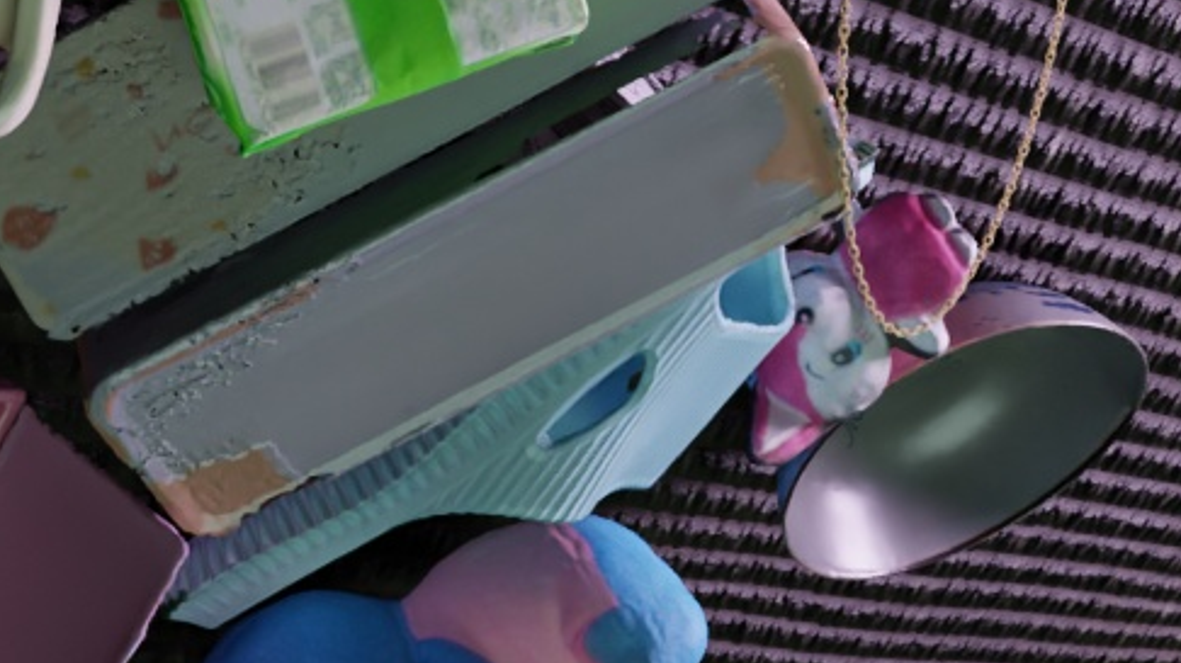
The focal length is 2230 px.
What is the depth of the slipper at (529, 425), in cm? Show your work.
Edge pixels: (170, 620), (797, 303)
Actual size parallel to the image plane ~ 22.2 cm
Apparent size = sqrt((797 - 170)**2 + (620 - 303)**2) = 703 px
Distance = focal length * actual size / apparent size = 2230 * 22.2 / 703 = 70.4 cm
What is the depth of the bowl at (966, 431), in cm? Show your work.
Edge pixels: (821, 575), (1094, 309)
Actual size parallel to the image plane ~ 14.1 cm
Apparent size = sqrt((1094 - 821)**2 + (575 - 309)**2) = 381 px
Distance = focal length * actual size / apparent size = 2230 * 14.1 / 381 = 82.5 cm
